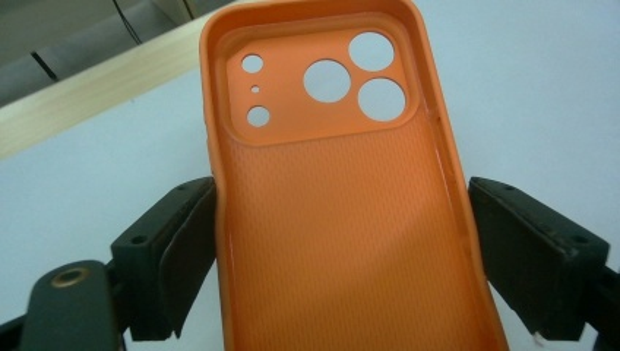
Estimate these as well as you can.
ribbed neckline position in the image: no ribbed neckline visible
